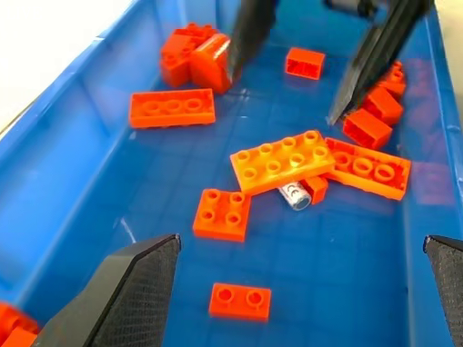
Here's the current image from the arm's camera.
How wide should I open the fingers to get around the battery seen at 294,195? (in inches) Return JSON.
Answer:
{"answer_in": 0.6}
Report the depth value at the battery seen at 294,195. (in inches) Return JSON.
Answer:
{"answer_in": 8.7}
